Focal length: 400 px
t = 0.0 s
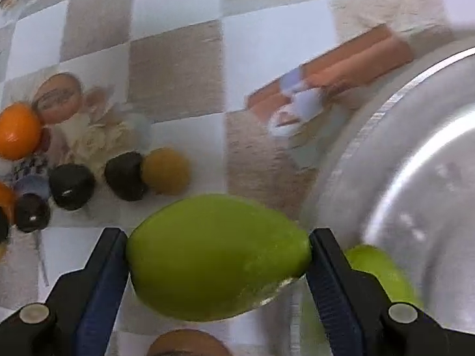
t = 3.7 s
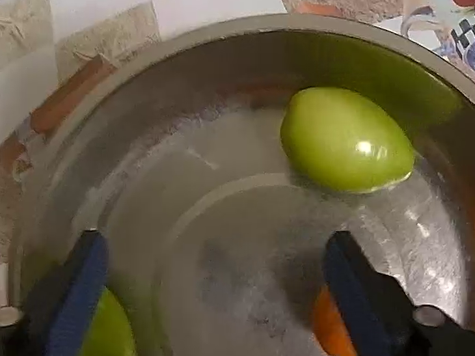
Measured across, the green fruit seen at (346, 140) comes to 4 centimetres.
